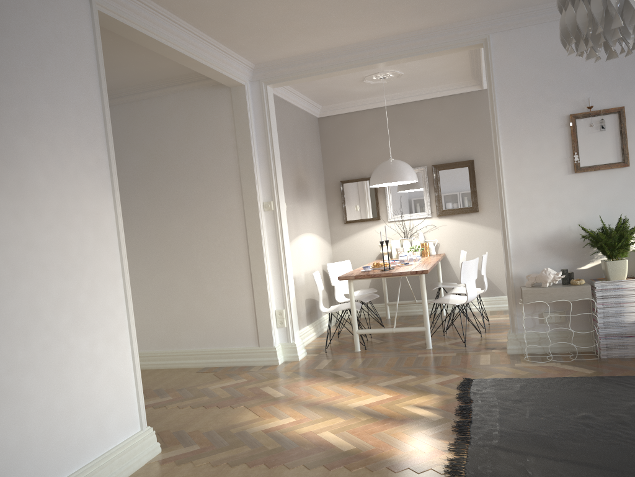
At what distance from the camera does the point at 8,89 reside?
8.25ft

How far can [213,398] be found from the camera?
427 centimetres

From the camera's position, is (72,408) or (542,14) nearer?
(72,408)

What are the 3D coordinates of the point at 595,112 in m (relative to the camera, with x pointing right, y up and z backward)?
(2.19, 1.06, -4.33)

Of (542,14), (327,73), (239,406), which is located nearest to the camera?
(239,406)

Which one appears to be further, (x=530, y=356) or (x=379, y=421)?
(x=530, y=356)

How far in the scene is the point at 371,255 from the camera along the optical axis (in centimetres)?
714

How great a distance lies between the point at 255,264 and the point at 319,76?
1833mm

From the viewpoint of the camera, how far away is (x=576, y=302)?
4.48m

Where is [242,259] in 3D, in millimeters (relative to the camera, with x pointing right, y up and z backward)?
(-707, -120, -5205)

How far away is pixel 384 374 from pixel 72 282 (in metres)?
2.57

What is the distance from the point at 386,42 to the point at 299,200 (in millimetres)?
2094

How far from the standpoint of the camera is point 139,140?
5458 millimetres

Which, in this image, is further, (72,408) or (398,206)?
(398,206)

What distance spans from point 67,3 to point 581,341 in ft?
14.2

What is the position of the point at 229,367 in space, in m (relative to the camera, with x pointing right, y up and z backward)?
(-0.84, -1.14, -5.24)

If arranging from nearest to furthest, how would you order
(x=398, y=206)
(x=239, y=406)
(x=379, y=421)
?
(x=379, y=421)
(x=239, y=406)
(x=398, y=206)

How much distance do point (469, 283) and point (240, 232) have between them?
7.20 feet

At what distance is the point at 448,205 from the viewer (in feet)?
22.3

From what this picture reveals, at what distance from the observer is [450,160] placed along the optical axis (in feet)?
22.2

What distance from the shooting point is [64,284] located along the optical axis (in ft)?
8.97

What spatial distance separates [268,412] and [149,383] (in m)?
1.66

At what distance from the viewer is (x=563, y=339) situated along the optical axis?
4505 mm
